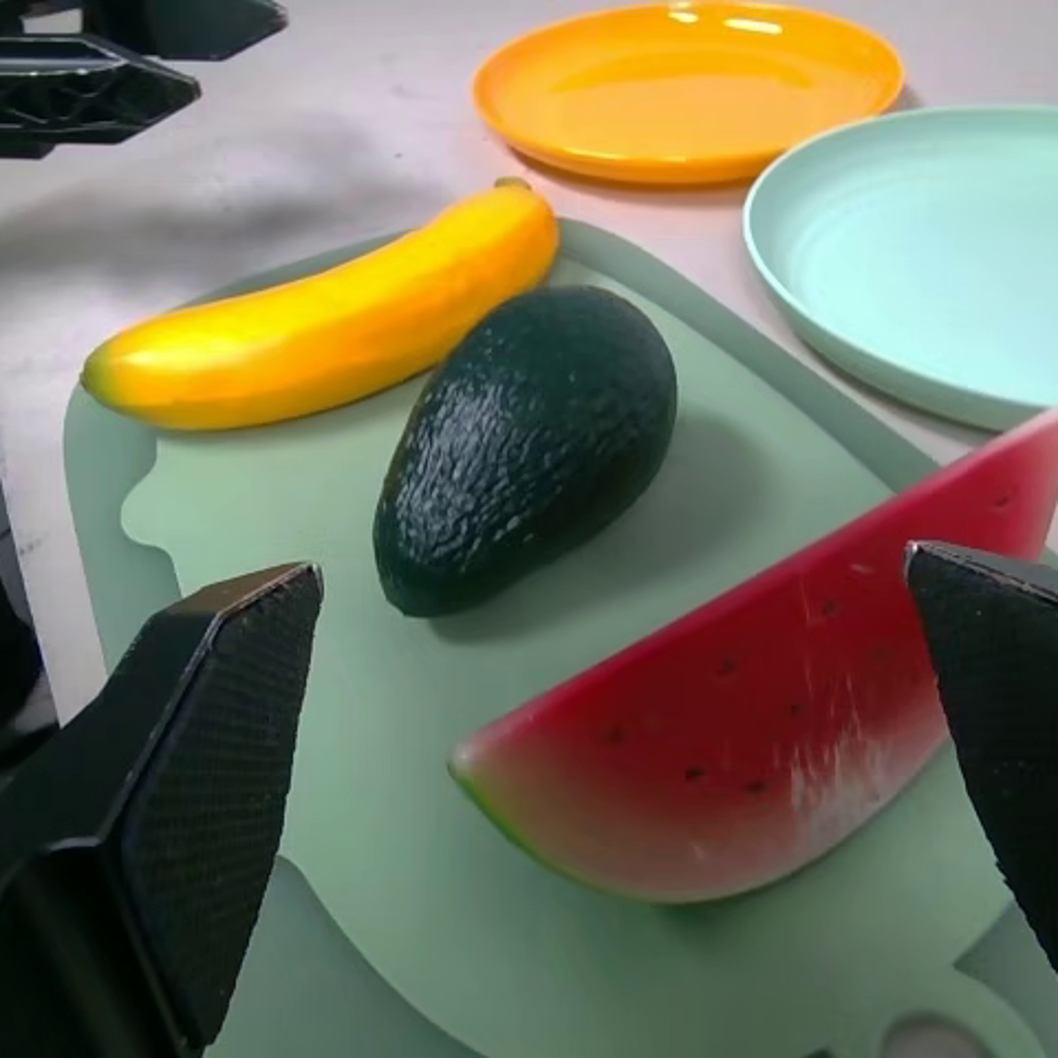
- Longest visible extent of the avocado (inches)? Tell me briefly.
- I'd guess 3.5 in.
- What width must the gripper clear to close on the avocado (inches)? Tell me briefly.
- I'd estimate 2.1 in.
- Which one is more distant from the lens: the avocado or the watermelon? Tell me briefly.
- The farther one is the avocado.
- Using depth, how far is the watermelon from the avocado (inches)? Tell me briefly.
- Close to 3.2 in.
